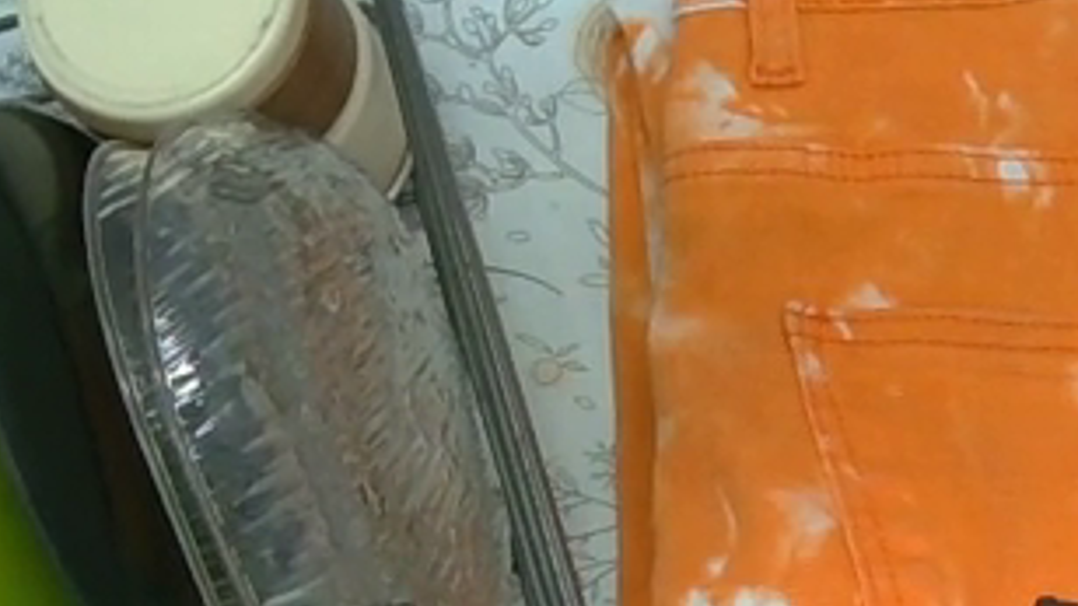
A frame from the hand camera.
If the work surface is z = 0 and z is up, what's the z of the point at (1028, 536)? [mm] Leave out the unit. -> 64
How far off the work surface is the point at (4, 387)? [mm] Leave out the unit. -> 145
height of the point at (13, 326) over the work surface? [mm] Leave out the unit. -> 139
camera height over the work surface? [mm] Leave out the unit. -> 392
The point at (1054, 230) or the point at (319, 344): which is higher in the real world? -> point at (319, 344)
